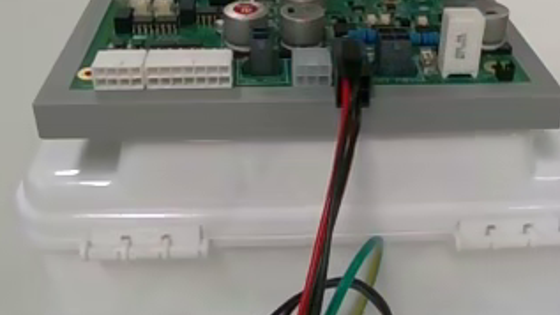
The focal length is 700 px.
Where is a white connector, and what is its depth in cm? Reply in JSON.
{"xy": [108, 71], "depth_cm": 25.6}
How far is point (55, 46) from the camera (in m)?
0.60
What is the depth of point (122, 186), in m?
0.27
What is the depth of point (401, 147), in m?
0.27
